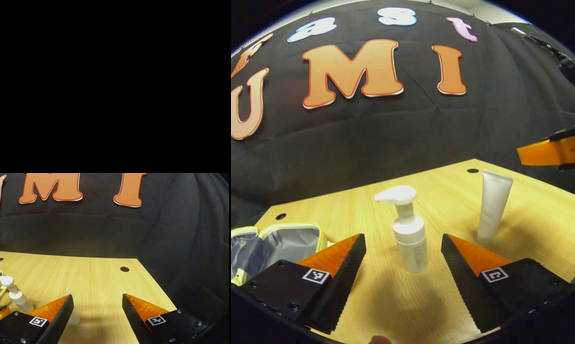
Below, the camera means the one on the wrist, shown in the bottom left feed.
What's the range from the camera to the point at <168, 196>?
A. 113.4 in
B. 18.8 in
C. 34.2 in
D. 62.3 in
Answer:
B
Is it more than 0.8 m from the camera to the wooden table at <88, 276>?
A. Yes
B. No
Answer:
B
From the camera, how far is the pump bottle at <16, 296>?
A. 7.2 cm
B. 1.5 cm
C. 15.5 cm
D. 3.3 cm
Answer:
C
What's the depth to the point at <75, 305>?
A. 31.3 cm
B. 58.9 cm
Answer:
A
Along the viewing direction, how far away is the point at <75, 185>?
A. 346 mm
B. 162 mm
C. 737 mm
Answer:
A
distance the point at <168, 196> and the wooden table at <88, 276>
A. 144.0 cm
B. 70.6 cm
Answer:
B
